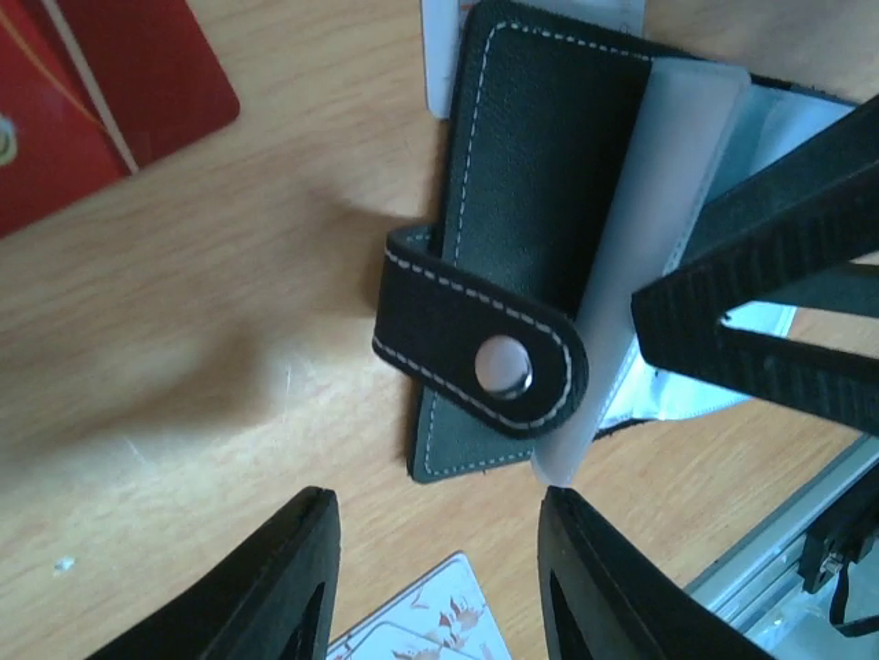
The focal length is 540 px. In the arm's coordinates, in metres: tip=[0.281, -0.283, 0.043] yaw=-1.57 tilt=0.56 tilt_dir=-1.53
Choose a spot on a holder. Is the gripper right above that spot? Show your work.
Holder: at (96, 81)
Spot straight below the gripper: (361, 422)
Error right in the image ~ -0.037 m
Error up in the image ~ 0.070 m
Image right, in the arm's axes = (cos(yaw), sin(yaw)) = (cos(-1.57), sin(-1.57)) = (0.001, -1.000)
Image up, in the arm's axes = (-sin(yaw), cos(yaw)) = (1.000, 0.001)
Move = error right * image right + error up * image up = -0.037 * (0.001, -1.000) + 0.070 * (1.000, 0.001) = (0.070, 0.037) m
Target = tip + move = (0.281, -0.283) + (0.070, 0.037) = (0.351, -0.246) m
Length of the move = sqrt(0.070**2 + 0.037**2) = 0.079 m
Lined up (within 0.02 m)? 0.079 >= 0.02, so no
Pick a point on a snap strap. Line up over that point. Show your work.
Snap strap: at (501, 365)
Spot straight below the gripper: (361, 422)
Error right in the image ~ 0.007 m
Error up in the image ~ 0.032 m
Image right, in the arm's axes = (cos(yaw), sin(yaw)) = (cos(-1.57), sin(-1.57)) = (0.001, -1.000)
Image up, in the arm's axes = (-sin(yaw), cos(yaw)) = (1.000, 0.001)
Move = error right * image right + error up * image up = 0.007 * (0.001, -1.000) + 0.032 * (1.000, 0.001) = (0.032, -0.007) m
Target = tip + move = (0.281, -0.283) + (0.032, -0.007) = (0.313, -0.290) m
Length of the move = sqrt(0.032**2 + (-0.007)**2) = 0.033 m
Lined up before the move (within 0.02 m)? 0.033 >= 0.02, so no
